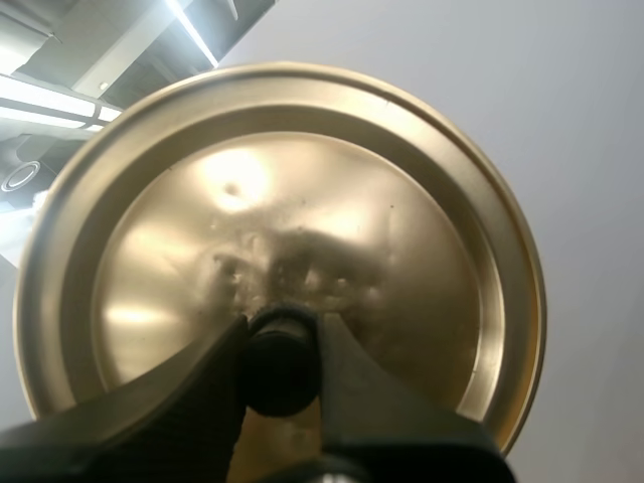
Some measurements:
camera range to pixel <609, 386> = 19.2 inches
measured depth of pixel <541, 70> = 15.5 inches
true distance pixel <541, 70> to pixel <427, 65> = 4.5 inches
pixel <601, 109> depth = 16.1 inches
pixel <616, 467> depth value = 20.3 inches
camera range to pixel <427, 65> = 16.7 inches
